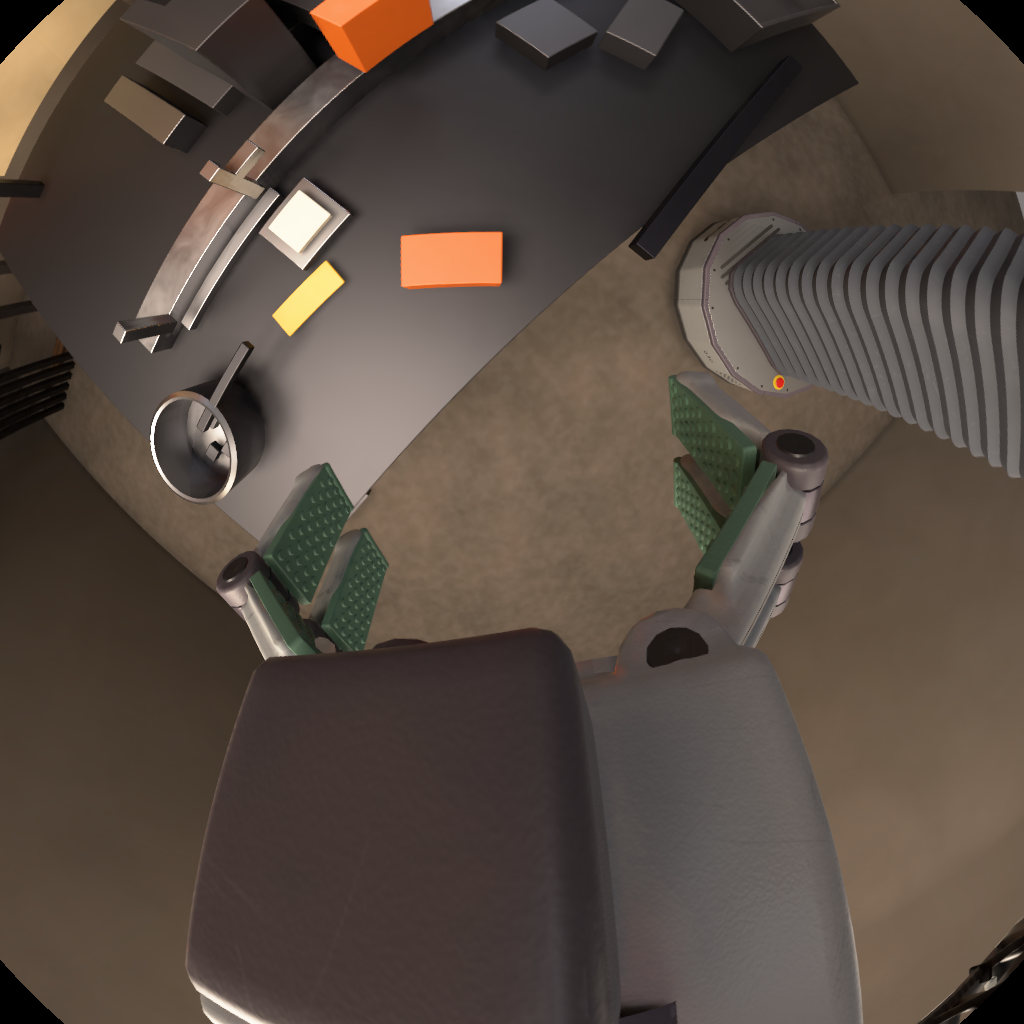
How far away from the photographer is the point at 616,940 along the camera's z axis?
0.067 feet

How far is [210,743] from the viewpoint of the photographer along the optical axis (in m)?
1.085

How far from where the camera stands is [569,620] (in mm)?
1750

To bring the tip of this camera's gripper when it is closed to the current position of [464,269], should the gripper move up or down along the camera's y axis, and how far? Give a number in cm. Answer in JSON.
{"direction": "up", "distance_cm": 24.9}

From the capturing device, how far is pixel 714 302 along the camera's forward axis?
935mm

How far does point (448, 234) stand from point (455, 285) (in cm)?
6.2

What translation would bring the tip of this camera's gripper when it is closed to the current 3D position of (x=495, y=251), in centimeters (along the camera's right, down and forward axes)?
(-1.6, -26.8, 24.1)

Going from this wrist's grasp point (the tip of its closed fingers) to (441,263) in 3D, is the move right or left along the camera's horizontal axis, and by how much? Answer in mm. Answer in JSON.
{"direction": "left", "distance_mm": 74}

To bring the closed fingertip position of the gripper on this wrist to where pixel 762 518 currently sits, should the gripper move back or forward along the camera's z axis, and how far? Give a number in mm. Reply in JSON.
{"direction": "back", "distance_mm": 74}

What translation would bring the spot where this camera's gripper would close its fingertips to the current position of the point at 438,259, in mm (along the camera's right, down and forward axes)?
(-77, -260, 241)

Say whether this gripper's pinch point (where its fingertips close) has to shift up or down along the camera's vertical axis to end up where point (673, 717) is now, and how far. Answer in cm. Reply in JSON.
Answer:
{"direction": "down", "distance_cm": 3.3}

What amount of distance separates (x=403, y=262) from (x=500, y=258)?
105 mm

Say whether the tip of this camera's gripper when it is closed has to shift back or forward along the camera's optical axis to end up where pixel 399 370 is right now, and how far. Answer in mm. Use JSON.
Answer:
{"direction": "forward", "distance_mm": 341}

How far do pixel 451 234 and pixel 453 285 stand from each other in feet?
0.201

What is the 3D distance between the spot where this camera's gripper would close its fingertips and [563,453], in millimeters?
1283

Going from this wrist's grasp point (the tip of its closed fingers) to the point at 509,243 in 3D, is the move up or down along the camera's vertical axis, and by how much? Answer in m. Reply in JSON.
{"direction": "up", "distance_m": 0.308}

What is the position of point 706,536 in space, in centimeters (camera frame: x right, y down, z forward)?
(5.8, 0.7, 11.3)

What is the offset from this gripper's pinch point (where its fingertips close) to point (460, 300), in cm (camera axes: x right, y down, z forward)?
(-6.0, -24.3, 30.8)

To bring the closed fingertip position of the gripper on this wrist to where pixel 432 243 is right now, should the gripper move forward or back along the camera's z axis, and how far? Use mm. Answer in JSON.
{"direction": "forward", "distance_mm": 232}

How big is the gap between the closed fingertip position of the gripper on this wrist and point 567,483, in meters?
1.328
